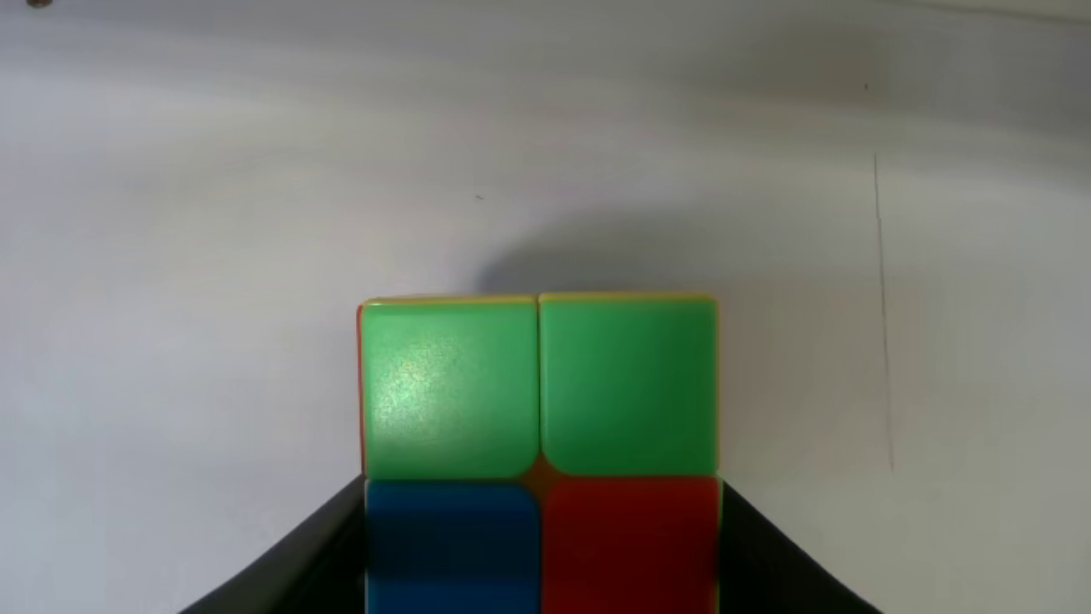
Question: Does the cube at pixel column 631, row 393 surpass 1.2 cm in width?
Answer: Yes

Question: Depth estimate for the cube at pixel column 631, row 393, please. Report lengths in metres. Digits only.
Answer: 0.086

